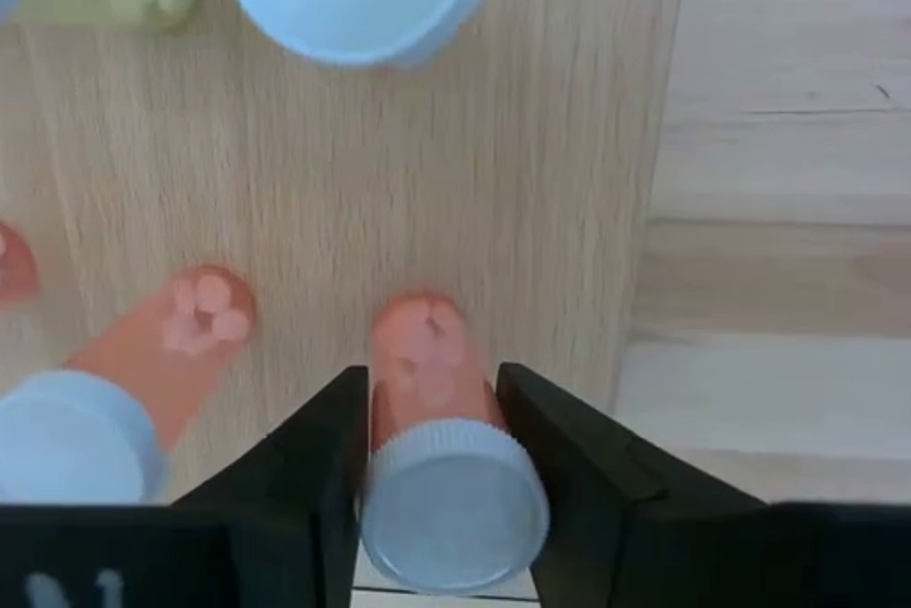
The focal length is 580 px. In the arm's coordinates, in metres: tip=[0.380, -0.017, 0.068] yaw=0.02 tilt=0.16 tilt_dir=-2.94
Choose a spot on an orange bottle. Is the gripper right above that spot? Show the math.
Orange bottle: pixel (451, 500)
Spot straight below the gripper: (431, 390)
Offset right in the picture ≈ 0.005 m
Offset up in the picture ≈ 0.006 m (as if seen from straight overhead; perspective puts the point's pixel below the landing spot)
Picture right, in the arm's axes = (cos(yaw), sin(yaw)) = (cos(0.02), sin(0.02)) = (1.000, 0.020)
Picture up, in the arm's axes = (-sin(yaw), cos(yaw)) = (-0.020, 1.000)
Move = offset right × picture right + offset up × picture up = 0.005 × (1.000, 0.020) + 0.006 × (-0.020, 1.000) = (0.005, 0.006) m
New position = tip + move = (0.380, -0.017) + (0.005, 0.006) = (0.385, -0.011) m
Distance to move = √(0.005² + 0.006²) = 0.008 m
Lined up (within 0.02 m)? 0.008 < 0.02, so yes
